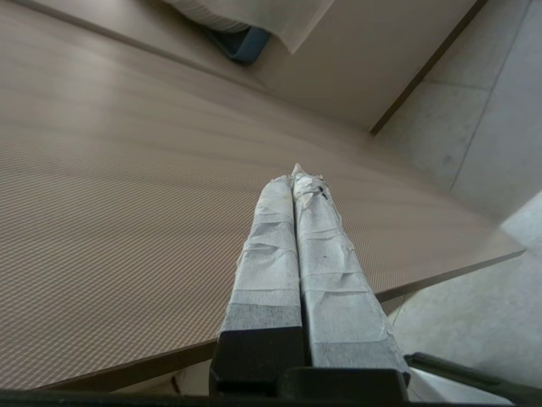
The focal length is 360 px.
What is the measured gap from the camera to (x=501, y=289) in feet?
2.48

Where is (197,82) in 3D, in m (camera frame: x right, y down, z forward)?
(-0.092, -0.150, 0.450)

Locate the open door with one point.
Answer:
(97, 198)

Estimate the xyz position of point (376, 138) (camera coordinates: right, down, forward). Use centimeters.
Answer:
(27.4, -17.0, 95.0)

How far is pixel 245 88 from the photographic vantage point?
588mm

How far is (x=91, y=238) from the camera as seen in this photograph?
147 millimetres

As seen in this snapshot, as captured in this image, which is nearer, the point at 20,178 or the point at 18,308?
the point at 18,308

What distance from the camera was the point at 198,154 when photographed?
0.863ft

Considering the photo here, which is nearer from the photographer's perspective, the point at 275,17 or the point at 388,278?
the point at 388,278

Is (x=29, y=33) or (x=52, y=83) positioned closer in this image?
(x=52, y=83)

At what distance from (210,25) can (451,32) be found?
54.0cm

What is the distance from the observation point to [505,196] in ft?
2.48

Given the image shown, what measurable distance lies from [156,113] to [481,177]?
0.74 m

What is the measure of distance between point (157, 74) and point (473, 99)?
2.322 feet

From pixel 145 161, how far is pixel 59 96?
0.07 meters

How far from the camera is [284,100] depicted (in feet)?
2.21

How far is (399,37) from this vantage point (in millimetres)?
716

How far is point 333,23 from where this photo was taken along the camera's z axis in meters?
0.61
